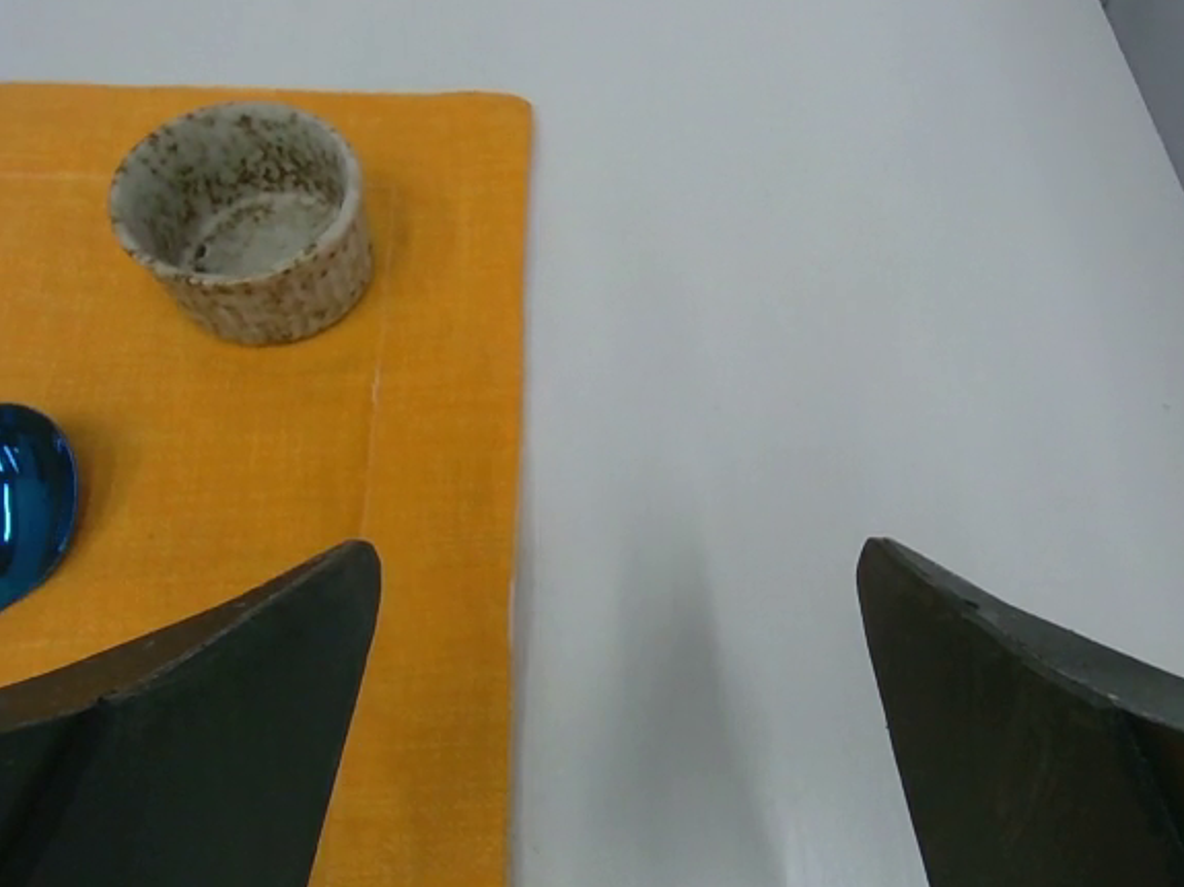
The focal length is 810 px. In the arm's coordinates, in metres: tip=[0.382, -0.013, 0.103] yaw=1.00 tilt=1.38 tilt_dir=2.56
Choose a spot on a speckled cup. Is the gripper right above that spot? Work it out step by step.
Speckled cup: at (237, 200)
Where the gripper would land: (600, 676)
Error right in the image ≈ -0.130 m
Error up in the image ≈ 0.154 m
Image right, in the arm's axes = (cos(yaw), sin(yaw)) = (cos(1.00), sin(1.00)) = (0.540, 0.841)
Image up, in the arm's axes = (-sin(yaw), cos(yaw)) = (-0.841, 0.540)
Move = error right × image right + error up × image up = -0.130 × (0.540, 0.841) + 0.154 × (-0.841, 0.540) = (-0.200, -0.026) m
Target = tip + move = (0.382, -0.013) + (-0.200, -0.026) = (0.182, -0.039) m
Length of the move = √((-0.200)² + (-0.026)²) = 0.202 m
Lined up (within 0.02 m)? 0.202 ≥ 0.02, so no
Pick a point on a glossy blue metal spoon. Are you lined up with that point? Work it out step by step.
Glossy blue metal spoon: at (27, 466)
Where the gripper would land: (600, 676)
Error right in the image ≈ -0.155 m
Error up in the image ≈ 0.045 m
Image right, in the arm's axes = (cos(yaw), sin(yaw)) = (cos(1.00), sin(1.00)) = (0.540, 0.841)
Image up, in the arm's axes = (-sin(yaw), cos(yaw)) = (-0.841, 0.540)
Move = error right × image right + error up × image up = -0.155 × (0.540, 0.841) + 0.045 × (-0.841, 0.540) = (-0.122, -0.106) m
Target = tip + move = (0.382, -0.013) + (-0.122, -0.106) = (0.260, -0.119) m
Length of the move = √((-0.122)² + (-0.106)²) = 0.162 m
Lined up (within 0.02 m)? 0.162 ≥ 0.02, so no
